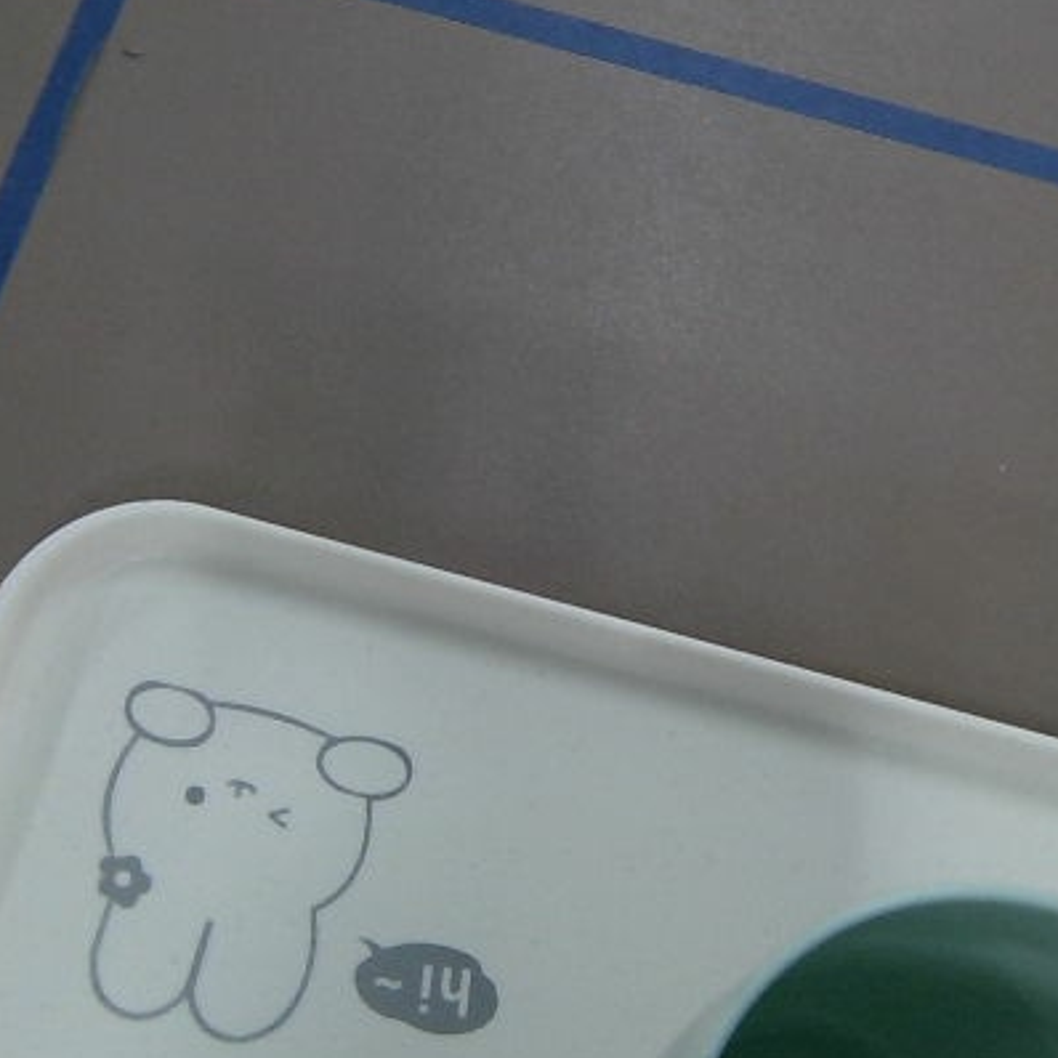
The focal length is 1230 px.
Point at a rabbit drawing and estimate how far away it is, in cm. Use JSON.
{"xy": [243, 854], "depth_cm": 24.9}
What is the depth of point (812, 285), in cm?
29.8
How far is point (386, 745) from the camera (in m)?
0.26
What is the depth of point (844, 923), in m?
0.17
